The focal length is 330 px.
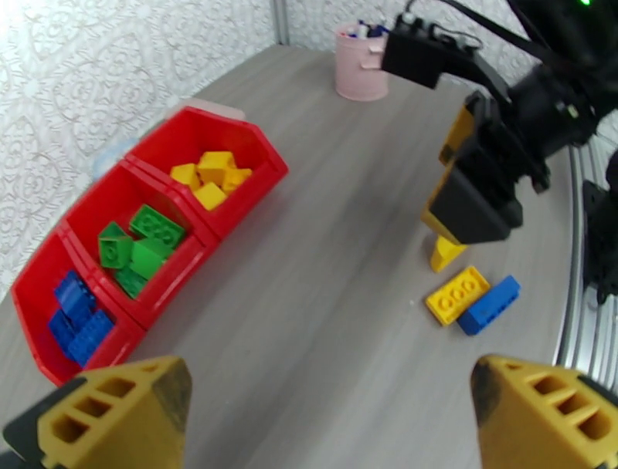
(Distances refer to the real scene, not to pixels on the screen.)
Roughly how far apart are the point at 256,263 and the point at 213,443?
7.67 inches

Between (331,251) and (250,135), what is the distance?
0.161 metres

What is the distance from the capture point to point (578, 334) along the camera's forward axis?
0.839ft

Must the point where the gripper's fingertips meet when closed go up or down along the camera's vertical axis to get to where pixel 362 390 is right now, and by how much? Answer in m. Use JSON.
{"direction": "down", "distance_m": 0.096}

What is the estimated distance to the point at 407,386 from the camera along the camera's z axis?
251 mm

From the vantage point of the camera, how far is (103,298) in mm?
238

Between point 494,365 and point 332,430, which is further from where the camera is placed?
point 332,430

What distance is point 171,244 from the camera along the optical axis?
1.068 ft

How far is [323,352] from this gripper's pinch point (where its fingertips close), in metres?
0.197

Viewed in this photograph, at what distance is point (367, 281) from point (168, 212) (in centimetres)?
22.7

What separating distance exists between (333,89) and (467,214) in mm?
440

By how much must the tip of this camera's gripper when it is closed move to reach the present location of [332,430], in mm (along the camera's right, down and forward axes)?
(5, 126, 141)

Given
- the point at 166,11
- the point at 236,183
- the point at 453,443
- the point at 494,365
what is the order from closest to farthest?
the point at 494,365
the point at 453,443
the point at 236,183
the point at 166,11

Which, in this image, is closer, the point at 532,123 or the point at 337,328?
the point at 532,123

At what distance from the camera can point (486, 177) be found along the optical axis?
169 mm

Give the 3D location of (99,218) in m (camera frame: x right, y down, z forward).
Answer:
(-0.289, -0.008, 0.335)

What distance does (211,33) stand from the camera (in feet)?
1.865

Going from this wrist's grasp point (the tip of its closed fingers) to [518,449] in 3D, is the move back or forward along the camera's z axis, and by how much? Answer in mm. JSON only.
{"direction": "back", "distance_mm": 35}

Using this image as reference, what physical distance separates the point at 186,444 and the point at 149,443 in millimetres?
226

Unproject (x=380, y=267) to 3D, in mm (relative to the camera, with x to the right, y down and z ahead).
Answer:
(58, 43, 327)

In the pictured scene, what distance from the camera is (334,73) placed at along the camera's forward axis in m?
0.586

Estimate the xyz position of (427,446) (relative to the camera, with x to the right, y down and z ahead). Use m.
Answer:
(0.089, 0.190, 0.215)

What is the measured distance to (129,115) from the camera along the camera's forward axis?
49.0 cm

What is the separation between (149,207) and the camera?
13.32 inches

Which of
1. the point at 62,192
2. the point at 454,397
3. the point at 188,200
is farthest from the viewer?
the point at 62,192

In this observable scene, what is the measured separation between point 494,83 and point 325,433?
11.61 inches

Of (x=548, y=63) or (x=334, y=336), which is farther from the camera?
(x=334, y=336)
